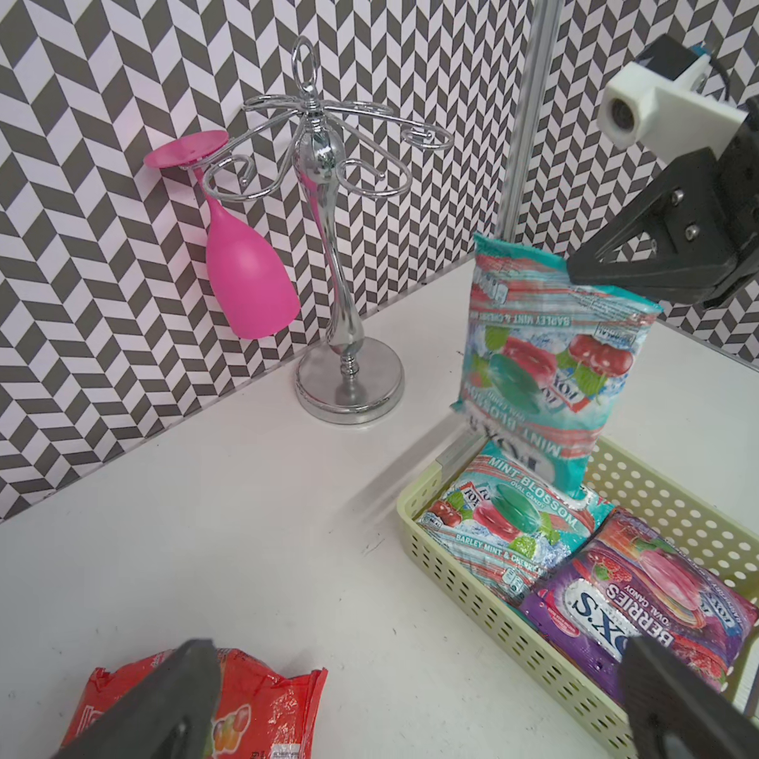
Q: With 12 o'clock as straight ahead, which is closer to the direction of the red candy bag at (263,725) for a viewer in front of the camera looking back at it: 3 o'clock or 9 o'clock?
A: 3 o'clock
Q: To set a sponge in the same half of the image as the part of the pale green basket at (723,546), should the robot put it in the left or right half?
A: Right
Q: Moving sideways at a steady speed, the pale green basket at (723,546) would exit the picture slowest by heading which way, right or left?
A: Left
